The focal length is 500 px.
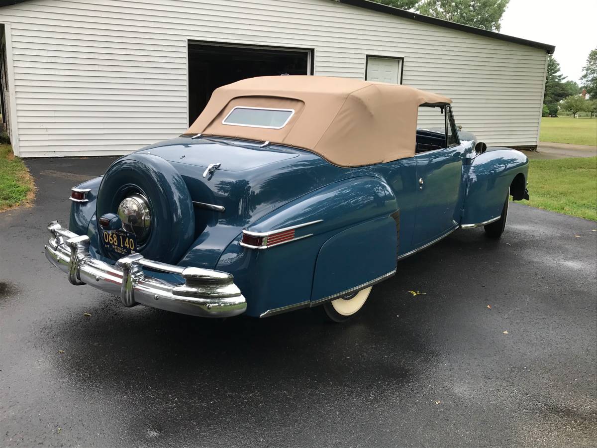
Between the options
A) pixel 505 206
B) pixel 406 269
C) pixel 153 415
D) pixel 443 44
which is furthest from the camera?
pixel 443 44

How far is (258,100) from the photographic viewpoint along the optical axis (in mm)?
4230

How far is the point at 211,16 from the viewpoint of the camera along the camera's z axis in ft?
37.1

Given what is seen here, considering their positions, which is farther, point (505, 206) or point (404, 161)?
point (505, 206)

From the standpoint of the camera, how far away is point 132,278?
2811 millimetres

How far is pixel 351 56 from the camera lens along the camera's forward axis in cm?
1312

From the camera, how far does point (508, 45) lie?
1534 cm

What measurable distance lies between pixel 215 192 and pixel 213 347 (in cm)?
105

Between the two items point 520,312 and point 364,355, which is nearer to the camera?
point 364,355

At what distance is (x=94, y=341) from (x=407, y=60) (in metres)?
12.7

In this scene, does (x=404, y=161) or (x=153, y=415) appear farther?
(x=404, y=161)

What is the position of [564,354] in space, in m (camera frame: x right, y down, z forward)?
(1.87, 0.92, 3.50)

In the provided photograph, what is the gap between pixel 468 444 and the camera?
2514 mm

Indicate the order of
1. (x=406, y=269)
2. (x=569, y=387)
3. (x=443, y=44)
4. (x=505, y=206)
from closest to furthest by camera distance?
(x=569, y=387)
(x=406, y=269)
(x=505, y=206)
(x=443, y=44)

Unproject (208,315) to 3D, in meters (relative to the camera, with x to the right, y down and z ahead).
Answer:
(-0.49, 0.49, 2.69)

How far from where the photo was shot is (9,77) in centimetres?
982

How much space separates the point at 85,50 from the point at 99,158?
224cm

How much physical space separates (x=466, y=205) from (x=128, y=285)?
3.62m

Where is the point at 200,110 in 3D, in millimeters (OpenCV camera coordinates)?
(-3842, -4448, 19547)

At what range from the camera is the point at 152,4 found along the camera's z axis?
10.8 metres

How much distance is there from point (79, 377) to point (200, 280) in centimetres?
101

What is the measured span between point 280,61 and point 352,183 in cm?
1491

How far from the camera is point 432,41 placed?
14.2 meters
